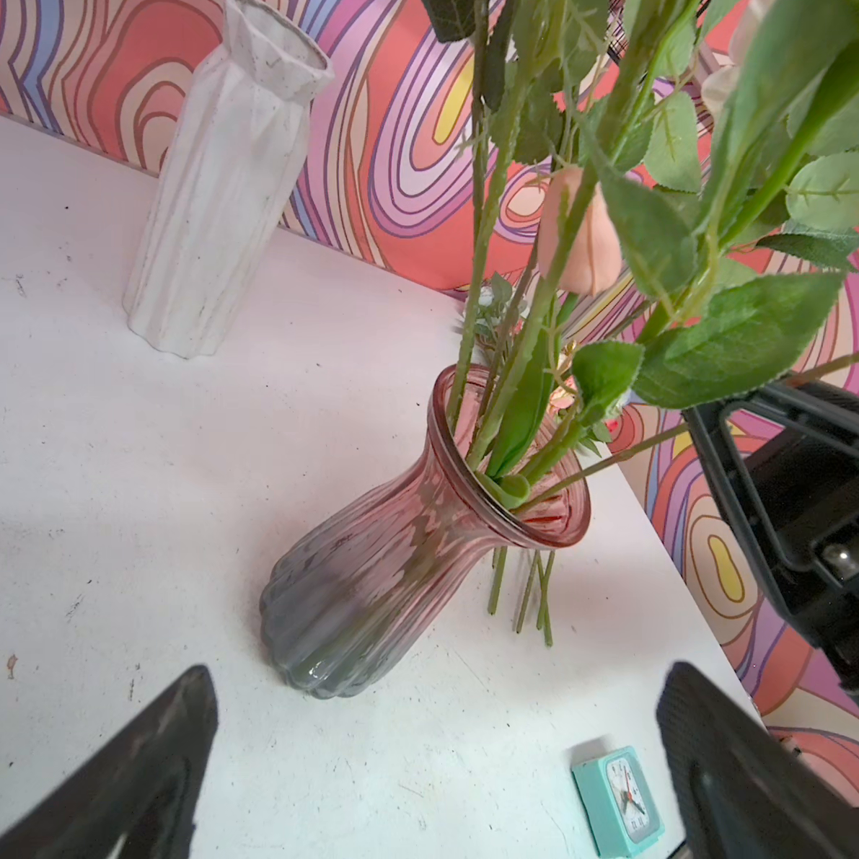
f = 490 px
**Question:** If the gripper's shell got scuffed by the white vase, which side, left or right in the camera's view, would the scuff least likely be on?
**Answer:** Right.

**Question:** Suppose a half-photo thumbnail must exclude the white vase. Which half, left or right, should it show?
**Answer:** Right.

